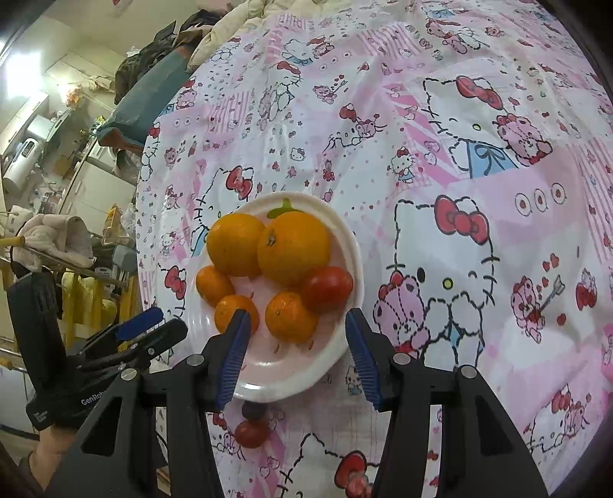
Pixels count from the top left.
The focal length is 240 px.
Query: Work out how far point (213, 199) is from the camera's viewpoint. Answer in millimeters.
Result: It's about 304 mm away.
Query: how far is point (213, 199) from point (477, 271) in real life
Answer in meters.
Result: Approximately 0.308 m.
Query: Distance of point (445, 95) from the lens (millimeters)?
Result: That's 164 mm.
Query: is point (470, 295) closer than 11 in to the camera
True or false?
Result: True
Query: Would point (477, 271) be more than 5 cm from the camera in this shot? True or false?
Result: True
